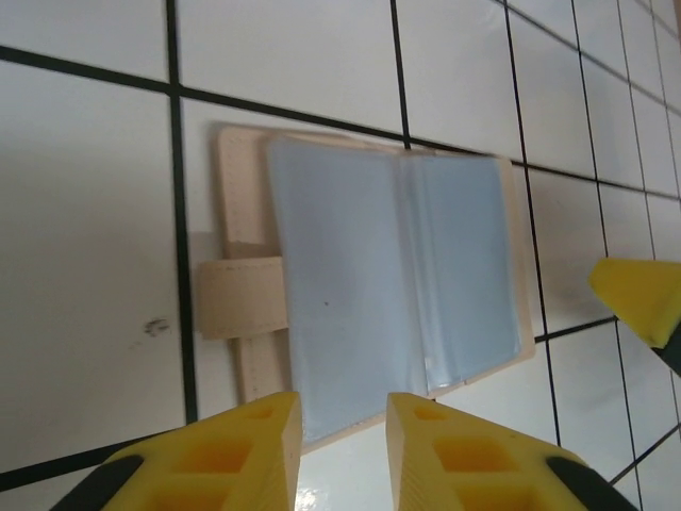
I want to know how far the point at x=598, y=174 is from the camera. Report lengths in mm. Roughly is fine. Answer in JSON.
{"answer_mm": 308}
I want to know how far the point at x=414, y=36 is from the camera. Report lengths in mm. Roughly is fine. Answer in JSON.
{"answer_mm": 197}
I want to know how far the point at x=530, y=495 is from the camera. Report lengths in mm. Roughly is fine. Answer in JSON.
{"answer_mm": 57}
